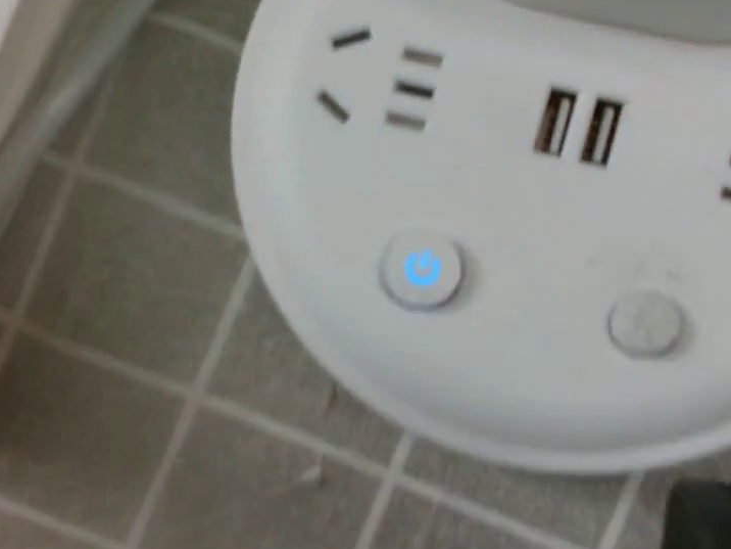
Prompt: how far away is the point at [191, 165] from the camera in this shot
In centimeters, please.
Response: Approximately 21.1 cm.

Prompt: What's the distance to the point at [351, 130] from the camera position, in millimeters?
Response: Close to 177 mm.

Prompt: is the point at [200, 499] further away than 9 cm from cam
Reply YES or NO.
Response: YES.

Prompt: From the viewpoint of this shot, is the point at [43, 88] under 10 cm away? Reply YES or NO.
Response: NO.

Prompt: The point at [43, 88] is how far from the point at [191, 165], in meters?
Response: About 0.034 m.

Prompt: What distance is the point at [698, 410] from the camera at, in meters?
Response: It's roughly 0.169 m from the lens.

